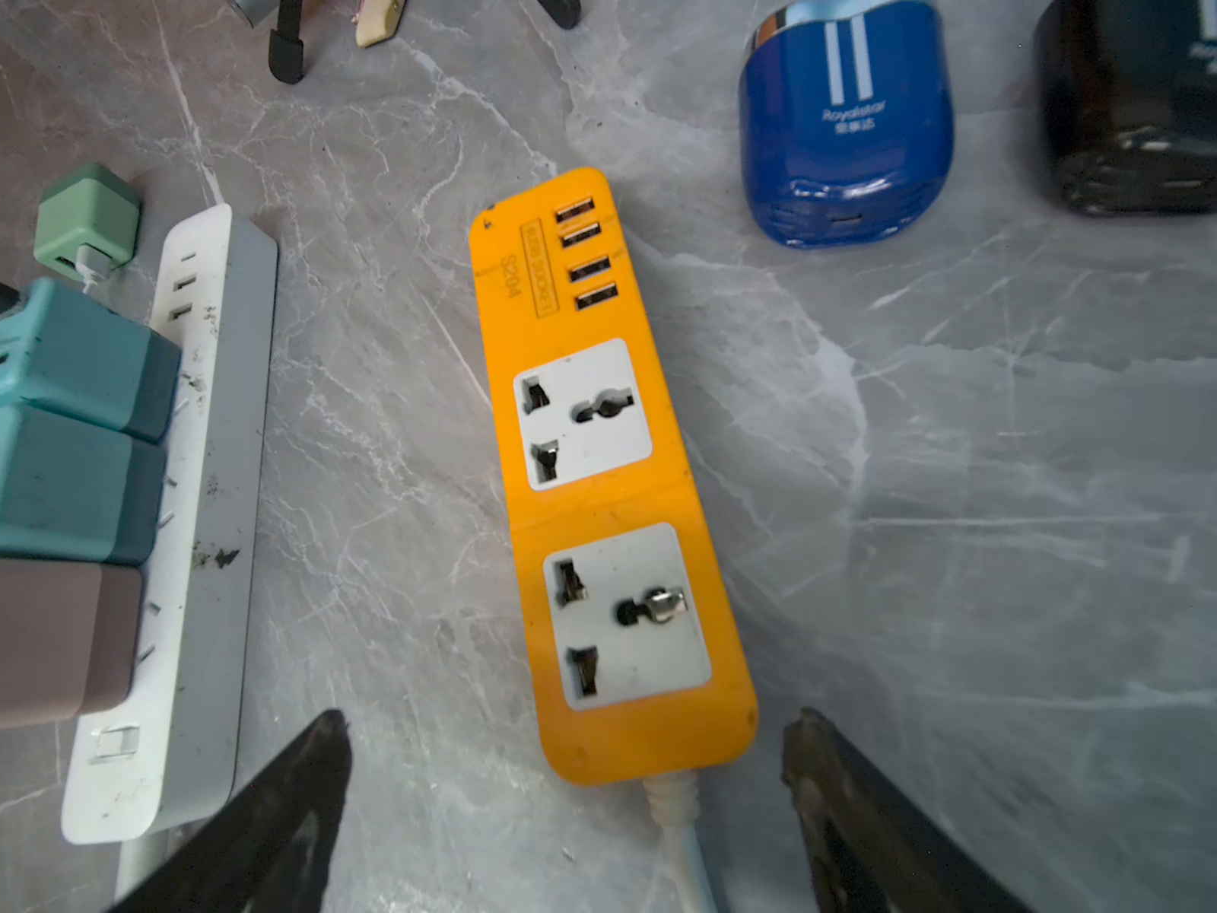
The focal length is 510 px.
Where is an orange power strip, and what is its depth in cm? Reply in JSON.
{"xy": [642, 682], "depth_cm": 11.4}
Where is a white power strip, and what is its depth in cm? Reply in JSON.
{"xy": [150, 774], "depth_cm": 15.2}
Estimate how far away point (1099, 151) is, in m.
0.129
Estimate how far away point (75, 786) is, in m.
0.157
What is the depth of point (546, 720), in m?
0.117
